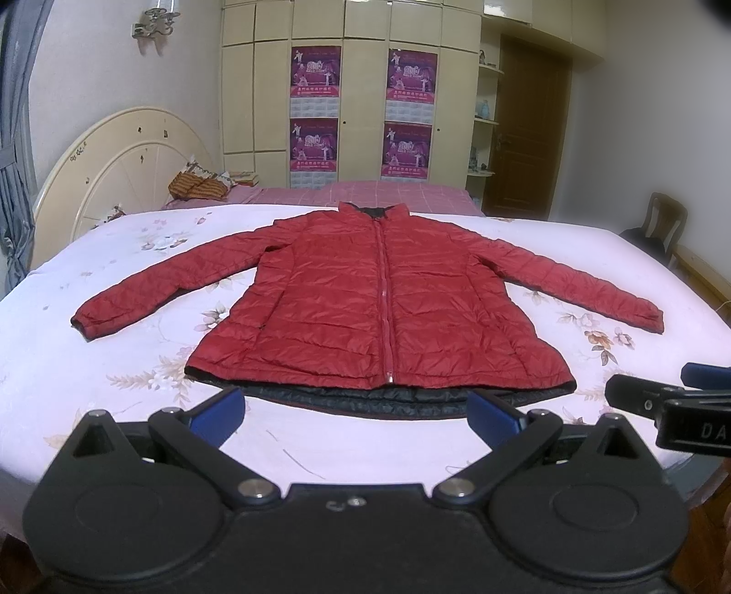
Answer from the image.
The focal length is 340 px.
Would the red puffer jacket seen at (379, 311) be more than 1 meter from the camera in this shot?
No
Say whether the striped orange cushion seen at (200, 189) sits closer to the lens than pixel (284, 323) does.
No
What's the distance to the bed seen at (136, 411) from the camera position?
Approx. 0.32 meters
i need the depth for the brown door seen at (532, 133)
Approx. 2.71 meters
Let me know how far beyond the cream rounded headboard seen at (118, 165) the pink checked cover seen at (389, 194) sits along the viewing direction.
Approx. 0.77 meters
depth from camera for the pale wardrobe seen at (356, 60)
Approx. 2.08 meters
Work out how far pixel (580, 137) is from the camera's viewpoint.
Approx. 2.55 meters
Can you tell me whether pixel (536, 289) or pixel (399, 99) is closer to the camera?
Pixel (536, 289)
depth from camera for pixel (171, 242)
Approx. 0.68 meters
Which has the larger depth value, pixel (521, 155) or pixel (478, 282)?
Pixel (521, 155)
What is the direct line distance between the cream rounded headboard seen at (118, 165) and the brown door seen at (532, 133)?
Approx. 3.43 meters
